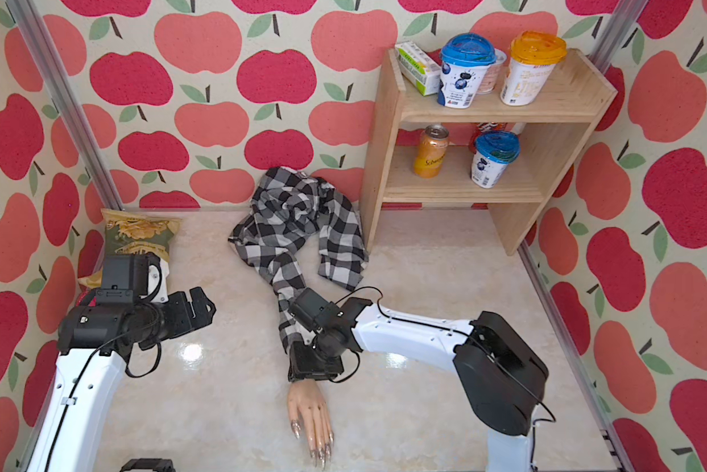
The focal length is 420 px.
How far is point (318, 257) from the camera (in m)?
1.123
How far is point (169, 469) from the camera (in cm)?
68.8
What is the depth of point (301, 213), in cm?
110.9
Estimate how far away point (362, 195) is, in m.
1.199
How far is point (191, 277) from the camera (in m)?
1.087
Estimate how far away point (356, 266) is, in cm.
107.7
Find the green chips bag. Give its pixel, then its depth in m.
(125, 233), 1.068 m
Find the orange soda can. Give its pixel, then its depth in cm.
(430, 153), 94.2 cm
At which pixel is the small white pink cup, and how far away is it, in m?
(487, 82), 0.834 m
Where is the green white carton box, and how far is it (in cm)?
(420, 69), 83.4 cm
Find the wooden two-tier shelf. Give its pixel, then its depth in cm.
(486, 151), 91.8 cm
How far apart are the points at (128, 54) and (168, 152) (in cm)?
26.6
